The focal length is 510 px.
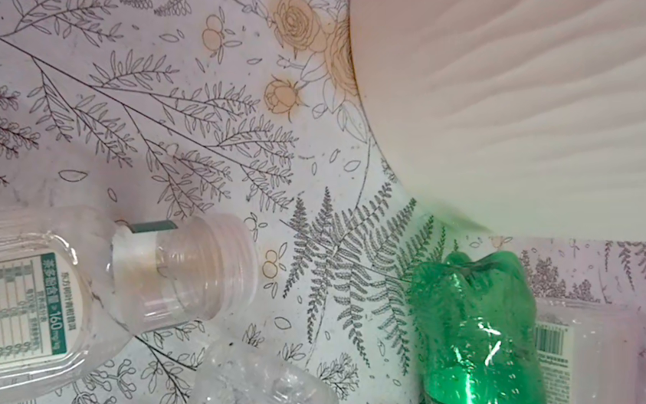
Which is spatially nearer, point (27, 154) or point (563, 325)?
point (27, 154)

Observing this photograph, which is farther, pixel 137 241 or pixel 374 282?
pixel 374 282

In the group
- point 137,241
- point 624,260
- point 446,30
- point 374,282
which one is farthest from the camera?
point 624,260

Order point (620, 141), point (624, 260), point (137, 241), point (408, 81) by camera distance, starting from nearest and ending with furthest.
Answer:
point (137, 241) < point (620, 141) < point (408, 81) < point (624, 260)

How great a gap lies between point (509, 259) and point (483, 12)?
12.4cm

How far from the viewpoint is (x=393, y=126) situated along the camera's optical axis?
0.956 feet

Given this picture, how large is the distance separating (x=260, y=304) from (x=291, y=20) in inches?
5.56

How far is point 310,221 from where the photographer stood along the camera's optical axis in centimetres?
27.8

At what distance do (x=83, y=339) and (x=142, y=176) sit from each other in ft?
0.292

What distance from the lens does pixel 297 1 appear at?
0.933 ft

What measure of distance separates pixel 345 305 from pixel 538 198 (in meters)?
0.107

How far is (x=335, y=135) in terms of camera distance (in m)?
0.293

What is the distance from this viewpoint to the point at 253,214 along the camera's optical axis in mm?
258

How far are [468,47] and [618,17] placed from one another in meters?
0.059

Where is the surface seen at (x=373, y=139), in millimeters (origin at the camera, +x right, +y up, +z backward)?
(26, 32, -309)

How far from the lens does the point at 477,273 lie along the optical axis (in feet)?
0.934

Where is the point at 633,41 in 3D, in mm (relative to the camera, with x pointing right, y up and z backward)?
(99, 48, -192)

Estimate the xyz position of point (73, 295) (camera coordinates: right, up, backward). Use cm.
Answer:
(-7.9, -2.8, -15.0)

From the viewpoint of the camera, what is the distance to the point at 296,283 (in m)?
0.270

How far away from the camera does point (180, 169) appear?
236 millimetres

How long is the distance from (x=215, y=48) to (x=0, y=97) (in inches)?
3.98

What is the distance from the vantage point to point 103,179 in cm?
21.4

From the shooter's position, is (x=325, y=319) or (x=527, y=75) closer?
(x=527, y=75)
